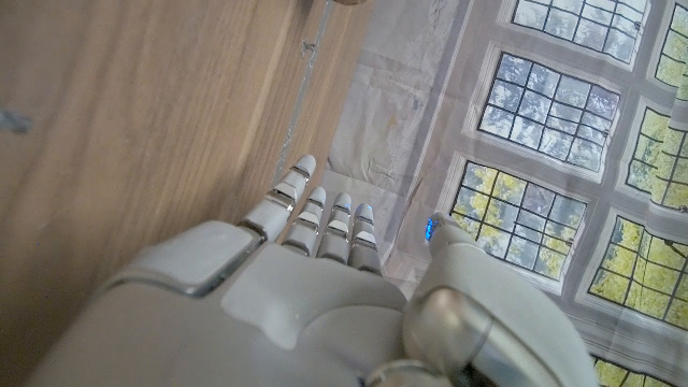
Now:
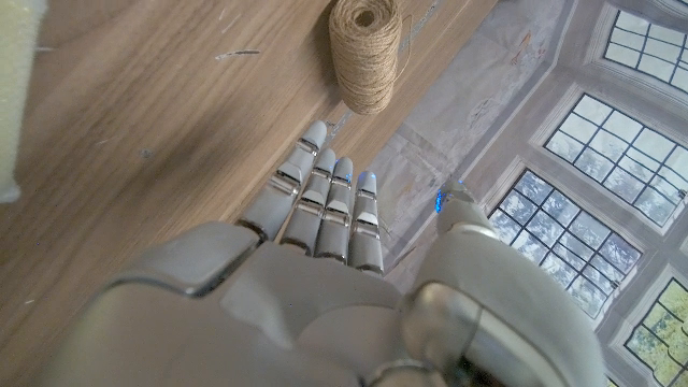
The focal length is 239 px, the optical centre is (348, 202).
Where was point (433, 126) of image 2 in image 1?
[395, 40]
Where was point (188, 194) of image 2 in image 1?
[156, 201]
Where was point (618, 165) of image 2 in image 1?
[582, 16]
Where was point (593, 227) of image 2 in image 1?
[575, 87]
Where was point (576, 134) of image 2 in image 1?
out of view
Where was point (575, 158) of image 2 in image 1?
[544, 23]
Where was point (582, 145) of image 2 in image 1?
[546, 7]
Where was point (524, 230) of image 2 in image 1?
[517, 117]
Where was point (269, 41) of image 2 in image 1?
out of view
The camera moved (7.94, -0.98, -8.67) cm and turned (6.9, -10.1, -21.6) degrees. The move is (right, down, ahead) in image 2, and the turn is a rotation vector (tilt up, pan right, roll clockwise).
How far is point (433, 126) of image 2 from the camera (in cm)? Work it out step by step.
In image 1: (395, 40)
Lens distortion: small, but non-square pixels can throw off triangulation
Depth by eye ~ 61.0 cm
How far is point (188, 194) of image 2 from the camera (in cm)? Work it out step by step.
In image 1: (156, 201)
Lens distortion: small
Corrected for the turn = (156, 201) rotated by (-6.9, 10.1, 21.6) degrees = (225, 173)
Parallax in x = 225 - 188 = 37 px
Pixels from centre = 225 - 348 = -123 px
Depth = (focal length * move right - pixels from centre * move ahead) / parallax = (239 * 7.94 - (-123) * (-8.67)) / 37 = (1897.66 - 1066.41) / 37 = 831.25 / 37 = 22.5 cm
